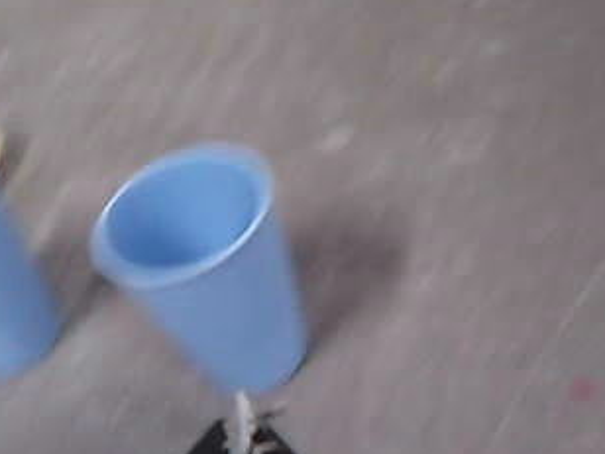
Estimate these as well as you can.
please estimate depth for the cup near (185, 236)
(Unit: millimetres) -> 444 millimetres.
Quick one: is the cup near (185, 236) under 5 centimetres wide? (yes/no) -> No.
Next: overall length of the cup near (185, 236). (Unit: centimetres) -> 11.5 centimetres.
